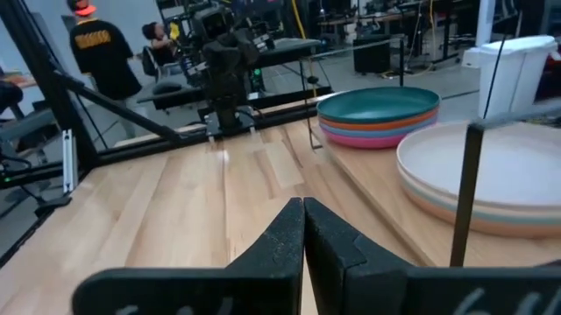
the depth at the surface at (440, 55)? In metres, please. About 3.84 m
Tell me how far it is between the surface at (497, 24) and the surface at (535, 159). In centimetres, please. About 452 cm
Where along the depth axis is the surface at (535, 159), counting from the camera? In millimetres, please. About 315 mm
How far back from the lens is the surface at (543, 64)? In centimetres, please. About 213 cm
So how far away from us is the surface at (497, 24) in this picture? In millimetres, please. About 3641 mm
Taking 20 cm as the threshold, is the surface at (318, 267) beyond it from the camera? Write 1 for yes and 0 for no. 0
